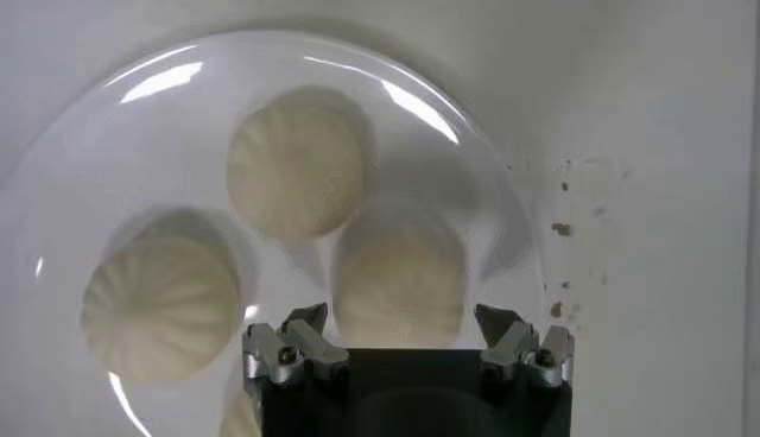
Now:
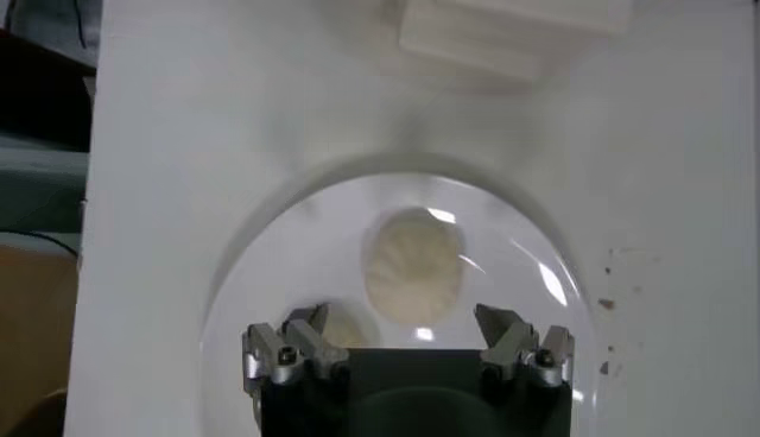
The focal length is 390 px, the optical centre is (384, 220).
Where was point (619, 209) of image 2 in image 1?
[581, 108]
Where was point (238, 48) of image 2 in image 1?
out of view
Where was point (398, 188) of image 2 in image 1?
[281, 61]
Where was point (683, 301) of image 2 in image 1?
[658, 226]
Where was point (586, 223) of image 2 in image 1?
[538, 124]
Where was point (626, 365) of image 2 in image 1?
[584, 306]
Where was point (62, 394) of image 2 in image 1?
out of view
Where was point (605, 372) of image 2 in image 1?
[557, 314]
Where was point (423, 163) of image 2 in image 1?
[322, 36]
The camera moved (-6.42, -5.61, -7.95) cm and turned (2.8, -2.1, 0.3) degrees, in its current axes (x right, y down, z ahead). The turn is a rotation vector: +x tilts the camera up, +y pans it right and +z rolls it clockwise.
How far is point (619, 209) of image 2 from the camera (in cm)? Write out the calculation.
In image 1: (581, 108)
Lens distortion: small
With the camera's turn undone = (581, 108) rotated by (-2.8, 2.1, -0.3) degrees = (596, 125)
Shift in y = 125 - 209 = -84 px
Pixels from centre = 125 - 220 = -95 px
Depth = (focal length * move down - pixels from centre * move ahead) / shift = (390 * (-5.61) - (-95) * (-7.95)) / (-84) = (-2187.9 - 755.25) / (-84) = -2943.15 / (-84) = 35.0 cm
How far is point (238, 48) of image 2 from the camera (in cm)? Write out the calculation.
In image 1: out of view, so can't triangulate
Depth: about 32.5 cm
